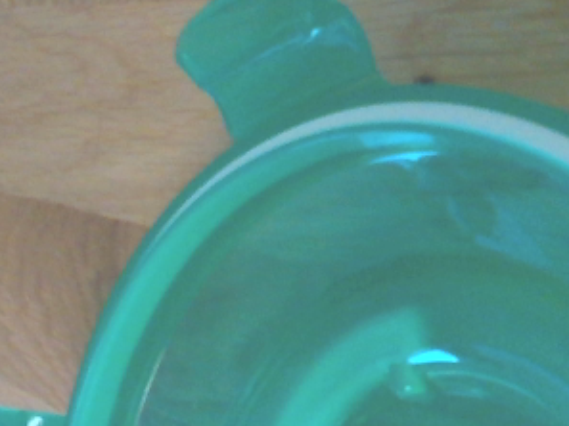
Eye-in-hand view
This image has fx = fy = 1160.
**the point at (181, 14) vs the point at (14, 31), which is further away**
It would be the point at (14, 31).

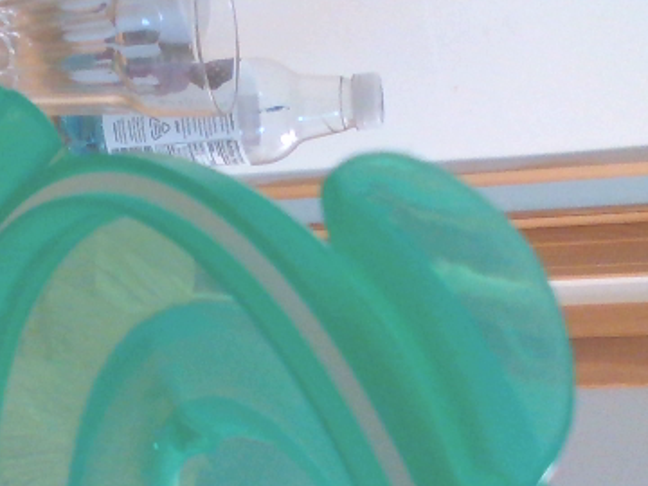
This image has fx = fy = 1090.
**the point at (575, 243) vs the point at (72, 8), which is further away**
It would be the point at (575, 243).

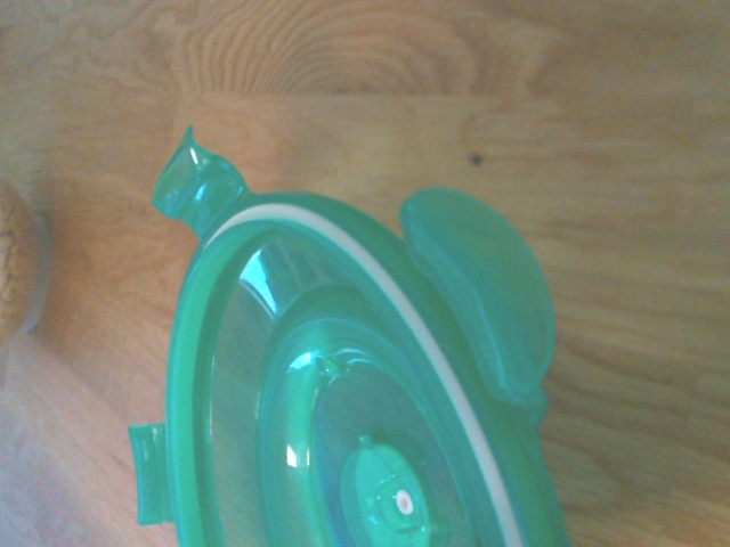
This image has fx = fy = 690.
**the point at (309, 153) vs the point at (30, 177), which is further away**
It would be the point at (30, 177).

